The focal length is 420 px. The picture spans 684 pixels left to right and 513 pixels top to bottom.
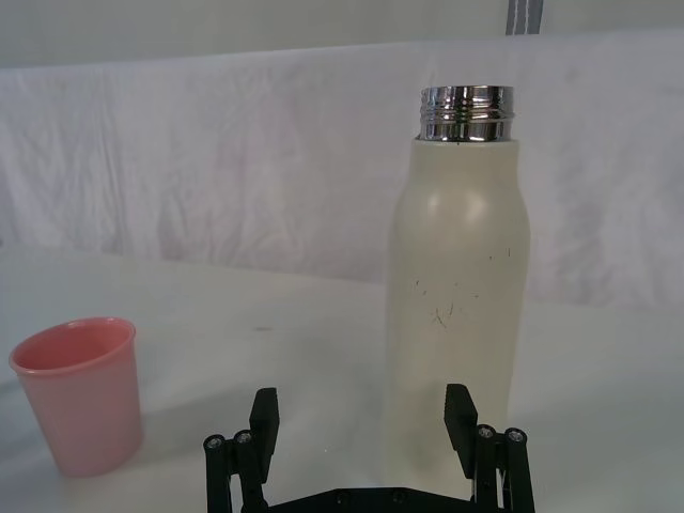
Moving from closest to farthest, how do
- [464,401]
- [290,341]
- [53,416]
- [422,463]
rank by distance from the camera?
[464,401] < [422,463] < [53,416] < [290,341]

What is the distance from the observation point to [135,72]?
66.7 centimetres

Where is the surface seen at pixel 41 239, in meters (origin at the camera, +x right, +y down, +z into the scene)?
(-0.609, -0.047, 0.836)

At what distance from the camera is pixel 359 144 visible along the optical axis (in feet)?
1.92

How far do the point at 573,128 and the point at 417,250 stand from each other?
428mm

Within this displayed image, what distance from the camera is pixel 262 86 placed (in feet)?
1.99

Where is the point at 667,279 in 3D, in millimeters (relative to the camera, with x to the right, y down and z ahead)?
(405, 20, 525)

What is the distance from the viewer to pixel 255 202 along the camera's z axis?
2.177 ft

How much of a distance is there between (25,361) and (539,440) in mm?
337

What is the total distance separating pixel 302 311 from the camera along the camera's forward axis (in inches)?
19.43

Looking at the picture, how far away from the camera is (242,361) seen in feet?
1.28

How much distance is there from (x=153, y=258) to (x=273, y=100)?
1.196 ft

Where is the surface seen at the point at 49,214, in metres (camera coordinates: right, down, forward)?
(-0.572, -0.095, 0.807)

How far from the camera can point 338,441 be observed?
29.2 centimetres

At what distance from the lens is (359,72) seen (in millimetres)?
556

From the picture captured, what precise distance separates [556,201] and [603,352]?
217 mm

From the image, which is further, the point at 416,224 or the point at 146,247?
the point at 146,247

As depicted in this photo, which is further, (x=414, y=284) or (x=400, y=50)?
(x=400, y=50)

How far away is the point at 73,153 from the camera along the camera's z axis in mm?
747

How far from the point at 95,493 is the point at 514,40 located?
0.59 m

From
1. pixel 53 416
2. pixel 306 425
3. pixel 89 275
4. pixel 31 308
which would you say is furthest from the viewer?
pixel 89 275

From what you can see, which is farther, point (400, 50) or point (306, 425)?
point (400, 50)

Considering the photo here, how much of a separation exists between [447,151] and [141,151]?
66.6 cm
